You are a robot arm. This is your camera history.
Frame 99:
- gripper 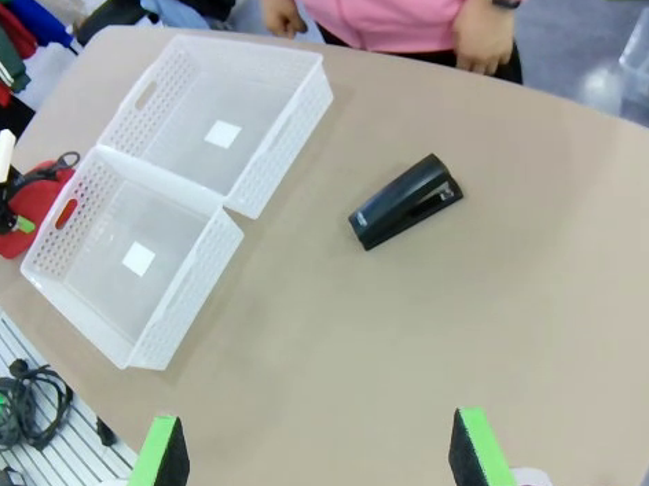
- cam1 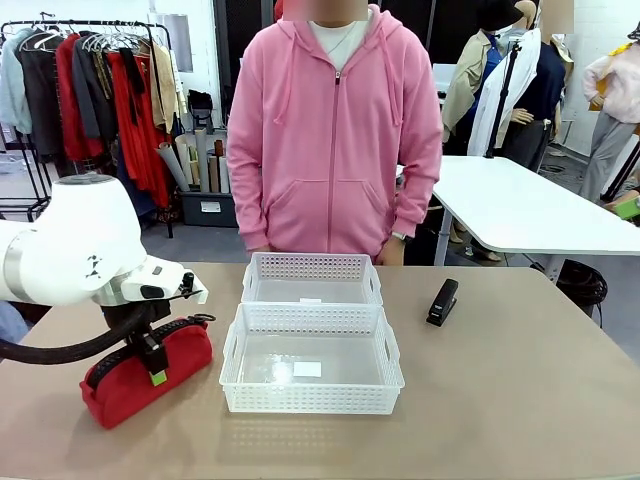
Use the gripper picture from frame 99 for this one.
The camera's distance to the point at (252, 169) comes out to 21.5 inches.
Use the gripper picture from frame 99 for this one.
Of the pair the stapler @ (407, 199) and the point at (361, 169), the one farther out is the point at (361, 169).
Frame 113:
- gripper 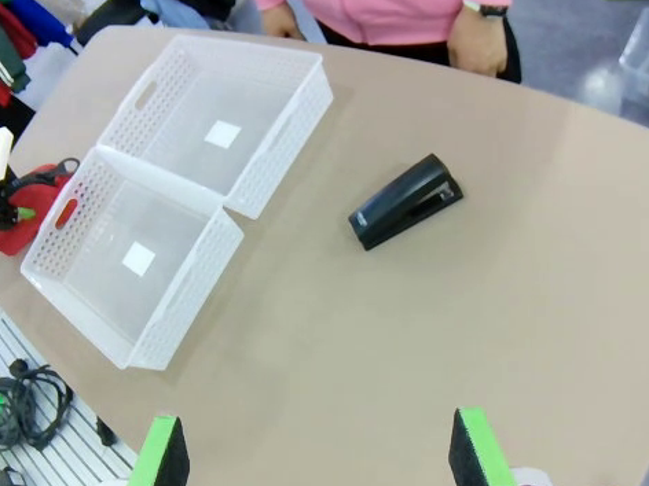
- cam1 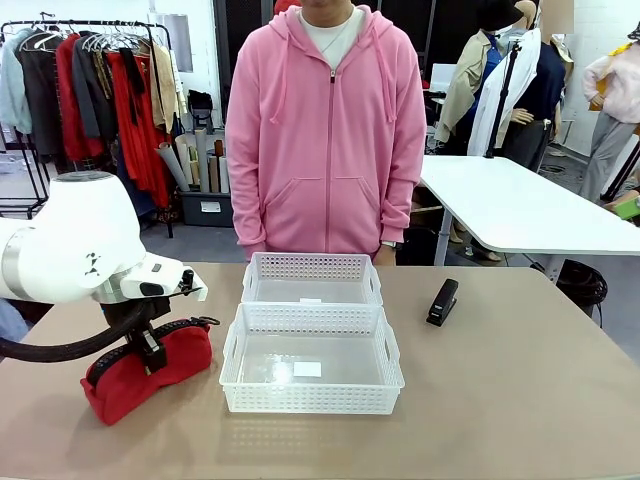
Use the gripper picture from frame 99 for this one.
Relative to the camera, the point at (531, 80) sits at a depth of 62.9 inches.
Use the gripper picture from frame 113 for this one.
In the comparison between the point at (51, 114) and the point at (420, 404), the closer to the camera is the point at (420, 404).
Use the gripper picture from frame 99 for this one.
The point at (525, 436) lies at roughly 15.6 inches from the camera.
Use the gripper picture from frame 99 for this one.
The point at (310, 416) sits 18.8 inches from the camera.
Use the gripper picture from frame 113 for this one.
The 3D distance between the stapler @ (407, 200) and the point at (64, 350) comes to 20.3 inches.
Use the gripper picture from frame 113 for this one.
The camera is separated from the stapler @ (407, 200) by 19.1 inches.
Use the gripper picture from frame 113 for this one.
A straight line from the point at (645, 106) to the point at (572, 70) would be 11.5 inches long.
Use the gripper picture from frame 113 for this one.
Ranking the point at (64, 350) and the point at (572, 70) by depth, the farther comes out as the point at (572, 70).
